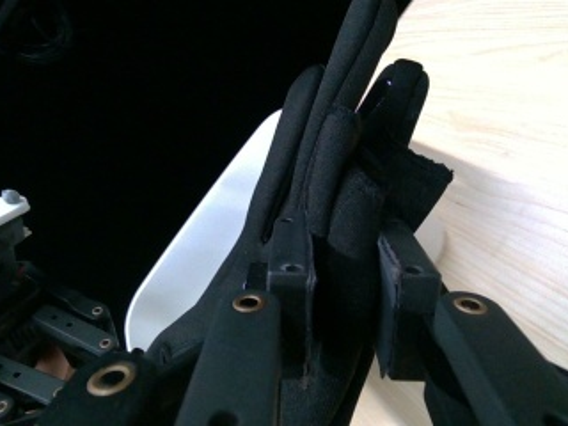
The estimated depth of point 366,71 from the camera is 3.7 inches.
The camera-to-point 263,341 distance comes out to 2.4 inches.
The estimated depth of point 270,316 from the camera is 2.6 inches.
